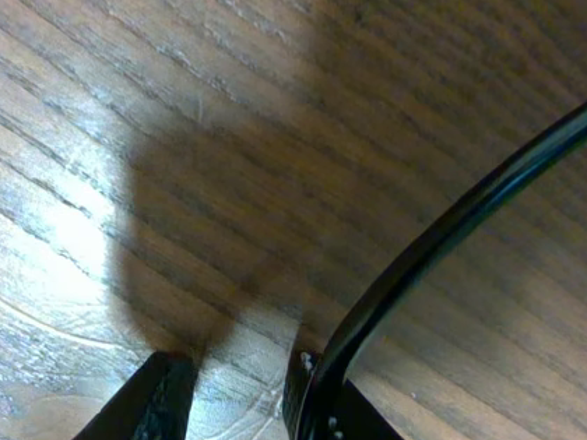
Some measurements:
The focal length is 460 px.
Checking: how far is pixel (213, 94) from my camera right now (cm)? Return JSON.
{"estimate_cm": 8}
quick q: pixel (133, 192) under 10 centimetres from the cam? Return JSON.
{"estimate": true}
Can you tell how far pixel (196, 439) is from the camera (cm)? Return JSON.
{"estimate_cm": 10}
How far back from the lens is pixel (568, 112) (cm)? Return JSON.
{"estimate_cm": 8}
